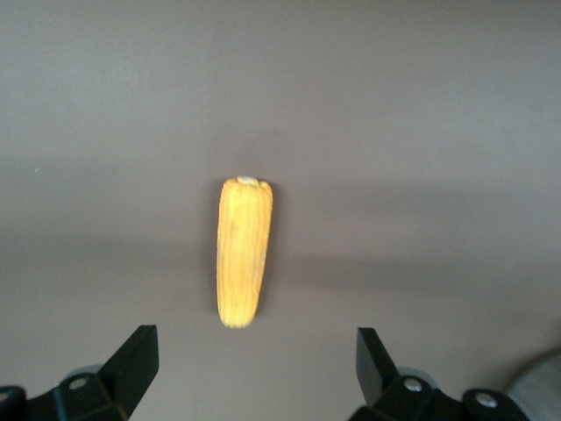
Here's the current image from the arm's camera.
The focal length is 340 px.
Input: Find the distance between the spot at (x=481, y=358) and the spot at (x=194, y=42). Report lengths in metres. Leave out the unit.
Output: 0.47
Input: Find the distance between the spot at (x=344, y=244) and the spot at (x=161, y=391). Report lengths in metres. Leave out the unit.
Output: 0.29
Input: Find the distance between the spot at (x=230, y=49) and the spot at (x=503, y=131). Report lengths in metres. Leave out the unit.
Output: 0.28
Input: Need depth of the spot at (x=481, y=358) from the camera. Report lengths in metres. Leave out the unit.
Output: 0.40
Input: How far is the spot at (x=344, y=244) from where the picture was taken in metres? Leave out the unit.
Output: 0.37
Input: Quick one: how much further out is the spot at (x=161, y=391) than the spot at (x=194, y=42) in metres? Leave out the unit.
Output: 0.09
